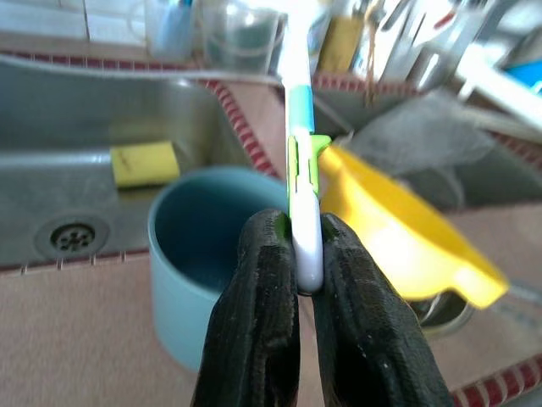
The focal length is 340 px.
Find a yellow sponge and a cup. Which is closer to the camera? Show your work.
Yellow sponge: pixel (140, 164), depth ≈ 50.4 cm
Cup: pixel (213, 207), depth ≈ 19.5 cm
Compare the depths: 19.5 < 50.4
Closer to the camera: cup
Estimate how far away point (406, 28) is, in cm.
59.0
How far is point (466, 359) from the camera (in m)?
0.243
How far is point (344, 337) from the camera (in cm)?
6.0
